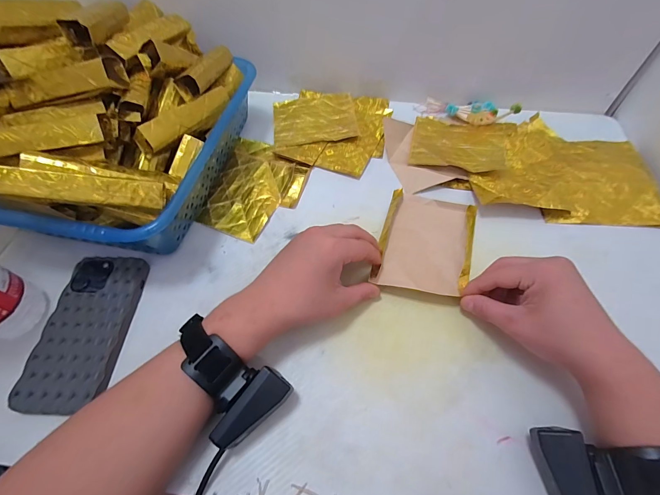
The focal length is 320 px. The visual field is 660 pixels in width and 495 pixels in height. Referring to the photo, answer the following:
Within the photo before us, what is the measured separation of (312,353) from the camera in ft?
1.08

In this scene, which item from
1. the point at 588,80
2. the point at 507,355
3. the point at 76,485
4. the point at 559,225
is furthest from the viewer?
the point at 588,80

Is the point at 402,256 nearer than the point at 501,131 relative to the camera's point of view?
Yes

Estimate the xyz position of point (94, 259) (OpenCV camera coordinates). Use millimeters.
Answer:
(-273, 14, 376)

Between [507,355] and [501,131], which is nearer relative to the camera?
[507,355]

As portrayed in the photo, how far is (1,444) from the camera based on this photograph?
0.954ft

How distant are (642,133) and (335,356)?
543 mm

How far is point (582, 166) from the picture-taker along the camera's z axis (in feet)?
1.48

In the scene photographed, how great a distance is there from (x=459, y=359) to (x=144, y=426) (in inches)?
10.99

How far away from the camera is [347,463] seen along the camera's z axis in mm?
277

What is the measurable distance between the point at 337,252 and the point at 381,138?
276 mm

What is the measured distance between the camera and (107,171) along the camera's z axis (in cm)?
32.7

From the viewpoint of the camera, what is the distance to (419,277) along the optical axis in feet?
1.19

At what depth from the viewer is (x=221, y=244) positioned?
40.2 centimetres

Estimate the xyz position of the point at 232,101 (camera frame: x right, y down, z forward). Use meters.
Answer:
(-0.125, -0.187, 0.417)

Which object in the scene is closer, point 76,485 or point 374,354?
point 76,485

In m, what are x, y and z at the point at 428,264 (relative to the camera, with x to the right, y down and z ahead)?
(0.113, 0.019, 0.372)

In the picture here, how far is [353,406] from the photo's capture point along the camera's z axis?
302 millimetres

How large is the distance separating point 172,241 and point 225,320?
0.15 m

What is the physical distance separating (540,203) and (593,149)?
6.38 inches

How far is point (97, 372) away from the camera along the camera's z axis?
1.026 ft

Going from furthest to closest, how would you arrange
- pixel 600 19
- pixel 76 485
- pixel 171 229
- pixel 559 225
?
1. pixel 600 19
2. pixel 559 225
3. pixel 171 229
4. pixel 76 485

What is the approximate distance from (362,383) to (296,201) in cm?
24.2
